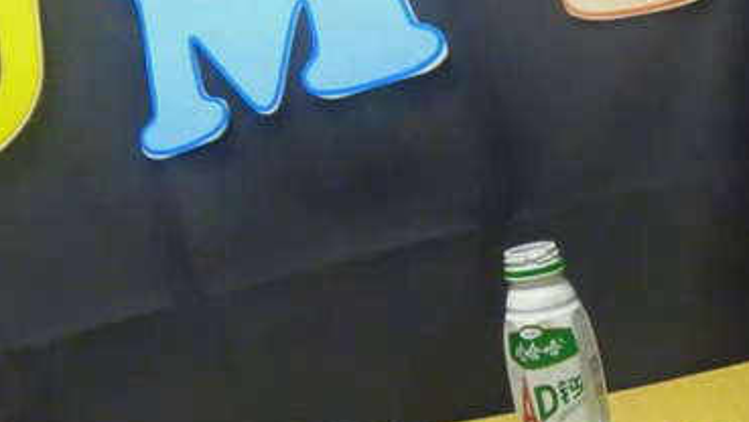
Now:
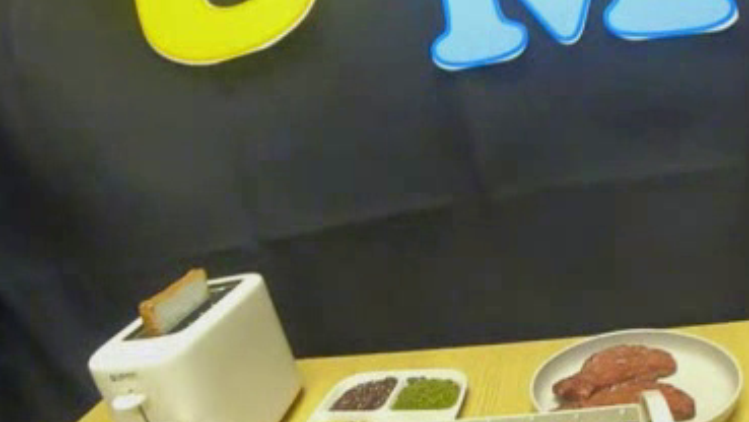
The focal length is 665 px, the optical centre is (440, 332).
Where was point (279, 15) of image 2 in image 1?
[9, 116]
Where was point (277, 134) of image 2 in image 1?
[8, 238]
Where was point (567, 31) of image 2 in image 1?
[266, 99]
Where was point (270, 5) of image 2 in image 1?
[3, 106]
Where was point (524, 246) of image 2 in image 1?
[240, 344]
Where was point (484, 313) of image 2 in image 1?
out of view
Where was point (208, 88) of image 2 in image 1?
out of view
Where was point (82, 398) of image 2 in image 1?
out of view
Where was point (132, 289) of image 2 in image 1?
out of view
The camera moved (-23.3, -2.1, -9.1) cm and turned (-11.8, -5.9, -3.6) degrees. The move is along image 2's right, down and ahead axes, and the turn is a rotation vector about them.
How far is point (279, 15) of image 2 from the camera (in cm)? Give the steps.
Match in image 1: (9, 116)
Lens distortion: too large to triangulate
Depth by eye ≈ 69.4 cm
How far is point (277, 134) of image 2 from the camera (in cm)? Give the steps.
Match in image 1: (8, 238)
Lens distortion: too large to triangulate
Depth by eye ≈ 76.2 cm
